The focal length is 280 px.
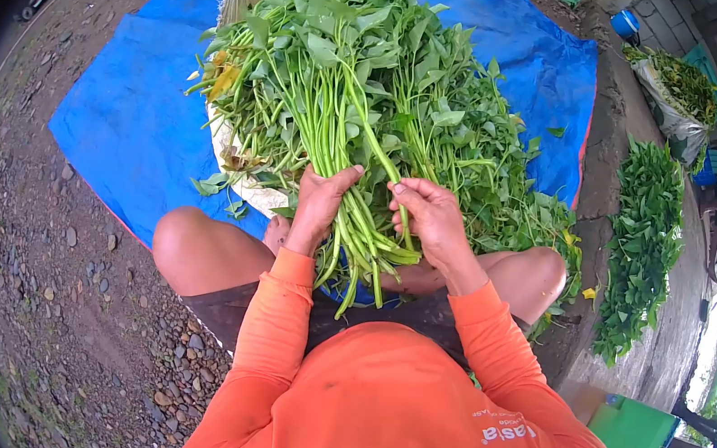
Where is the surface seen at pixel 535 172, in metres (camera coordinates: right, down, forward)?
(0.668, -0.208, 0.895)

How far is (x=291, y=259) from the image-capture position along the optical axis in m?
0.382

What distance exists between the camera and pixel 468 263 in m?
0.352

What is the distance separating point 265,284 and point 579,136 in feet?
4.559

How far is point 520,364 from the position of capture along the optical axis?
308 millimetres

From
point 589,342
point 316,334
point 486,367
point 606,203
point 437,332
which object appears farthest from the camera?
point 606,203

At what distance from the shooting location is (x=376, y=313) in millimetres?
507

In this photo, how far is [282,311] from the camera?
1.186ft

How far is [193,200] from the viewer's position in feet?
2.414

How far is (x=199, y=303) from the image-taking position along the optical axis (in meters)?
0.341

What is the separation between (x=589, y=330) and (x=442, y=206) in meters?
0.738

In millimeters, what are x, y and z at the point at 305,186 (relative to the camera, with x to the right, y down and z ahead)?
(-83, -60, 429)

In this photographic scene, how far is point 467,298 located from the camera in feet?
1.167

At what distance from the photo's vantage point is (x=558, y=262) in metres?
0.443

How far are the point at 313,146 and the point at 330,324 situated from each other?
29.3cm

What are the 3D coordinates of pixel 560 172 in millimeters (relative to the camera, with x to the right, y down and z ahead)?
(829, -228, 917)

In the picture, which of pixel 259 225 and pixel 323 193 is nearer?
pixel 323 193

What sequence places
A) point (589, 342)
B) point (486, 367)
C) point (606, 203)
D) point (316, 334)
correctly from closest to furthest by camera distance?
1. point (486, 367)
2. point (316, 334)
3. point (589, 342)
4. point (606, 203)

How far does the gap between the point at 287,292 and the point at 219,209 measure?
1.645 ft

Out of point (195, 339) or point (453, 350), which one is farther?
point (195, 339)

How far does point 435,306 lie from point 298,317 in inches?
11.57

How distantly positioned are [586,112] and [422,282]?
3.976 feet

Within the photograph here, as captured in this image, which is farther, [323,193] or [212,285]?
[323,193]
